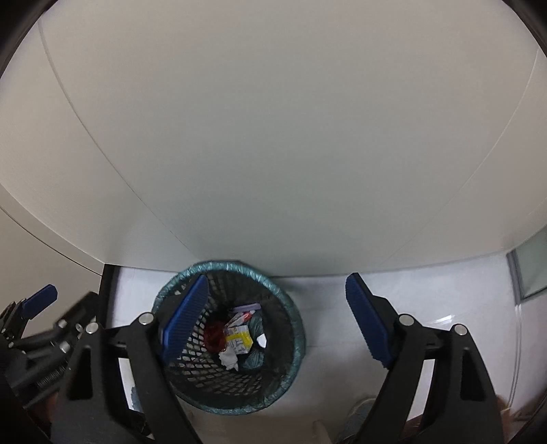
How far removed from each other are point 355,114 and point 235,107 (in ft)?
0.268

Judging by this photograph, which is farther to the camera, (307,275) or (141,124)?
(307,275)

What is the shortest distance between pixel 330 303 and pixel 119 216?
1.780ft

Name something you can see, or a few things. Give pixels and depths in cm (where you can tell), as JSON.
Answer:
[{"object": "glass panel", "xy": [530, 270]}, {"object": "black mesh waste basket", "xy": [294, 359]}, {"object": "yellow carton", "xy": [239, 338], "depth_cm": 46.3}]

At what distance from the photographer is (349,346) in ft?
1.610

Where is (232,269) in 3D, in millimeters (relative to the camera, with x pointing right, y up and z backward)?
(-79, -81, -349)

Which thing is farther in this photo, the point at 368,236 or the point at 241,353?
the point at 241,353

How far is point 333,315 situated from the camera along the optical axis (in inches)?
21.06

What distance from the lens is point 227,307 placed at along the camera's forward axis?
1.672 feet

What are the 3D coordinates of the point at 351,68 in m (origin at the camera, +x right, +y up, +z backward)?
(0.043, 0.091, -0.095)

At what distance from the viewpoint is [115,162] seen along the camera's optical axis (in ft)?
0.521

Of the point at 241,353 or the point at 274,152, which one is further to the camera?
the point at 241,353

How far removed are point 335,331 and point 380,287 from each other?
0.617ft

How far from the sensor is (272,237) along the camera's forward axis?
0.299m

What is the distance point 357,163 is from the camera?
0.168 metres

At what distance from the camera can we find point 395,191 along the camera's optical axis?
19.8cm

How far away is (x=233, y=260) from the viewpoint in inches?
15.18

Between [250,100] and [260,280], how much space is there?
11.01 inches
